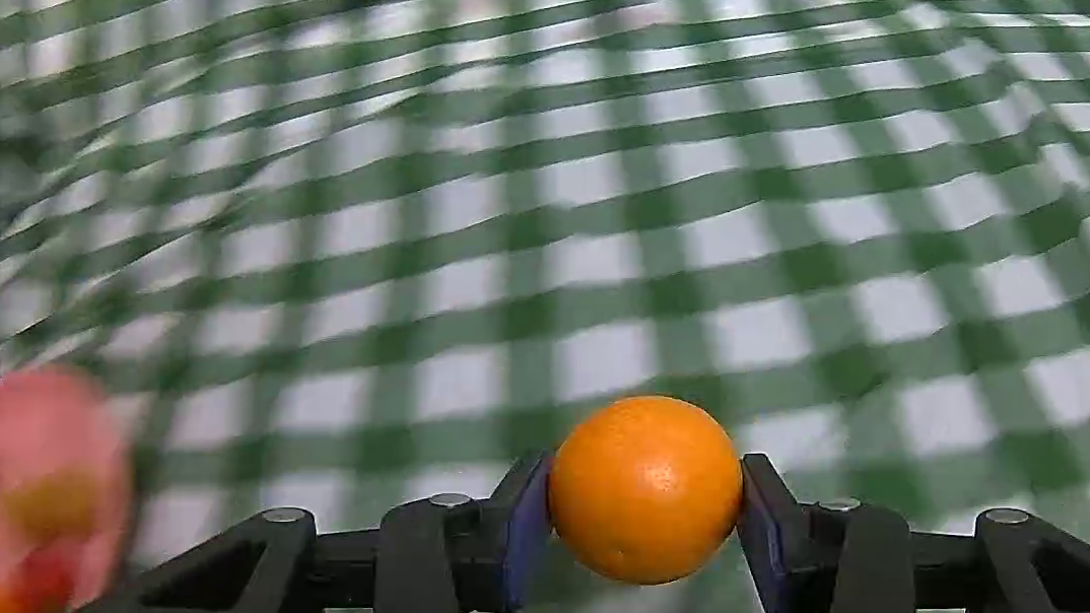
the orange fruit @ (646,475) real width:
3.3 cm.
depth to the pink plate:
28.0 cm.
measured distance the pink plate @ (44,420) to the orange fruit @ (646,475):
33.4 cm.
